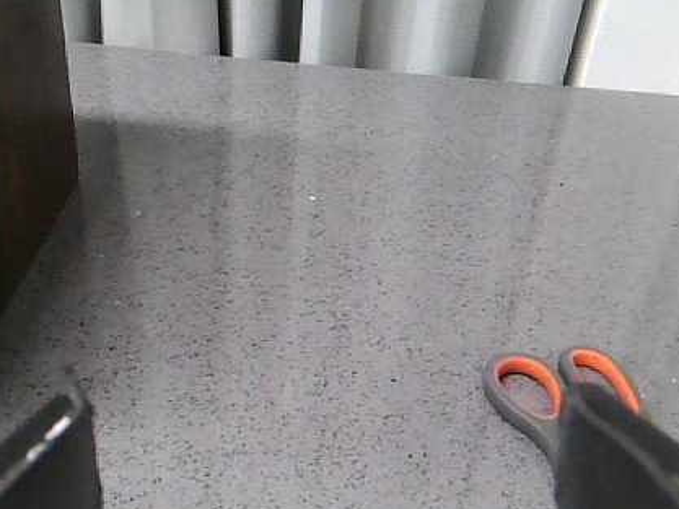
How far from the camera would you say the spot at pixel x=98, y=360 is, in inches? 16.0
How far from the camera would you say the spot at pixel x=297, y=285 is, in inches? 18.5
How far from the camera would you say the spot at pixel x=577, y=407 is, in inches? 4.2
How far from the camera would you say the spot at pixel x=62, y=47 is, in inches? 19.1
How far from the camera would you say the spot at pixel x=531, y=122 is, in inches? 26.7
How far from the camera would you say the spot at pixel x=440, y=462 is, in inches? 14.6
